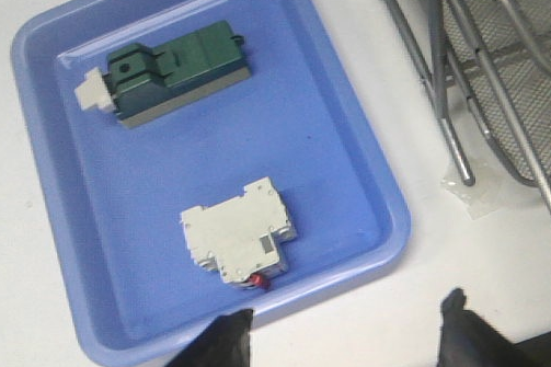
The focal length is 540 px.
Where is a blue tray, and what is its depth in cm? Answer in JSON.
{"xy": [289, 125], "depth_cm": 45.0}
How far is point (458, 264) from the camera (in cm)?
40.6
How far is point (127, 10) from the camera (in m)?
0.481
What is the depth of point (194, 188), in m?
0.442
